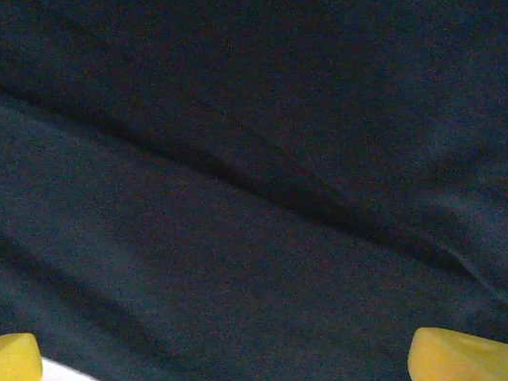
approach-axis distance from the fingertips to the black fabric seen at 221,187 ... 6.3 cm
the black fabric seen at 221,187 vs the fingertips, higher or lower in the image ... higher
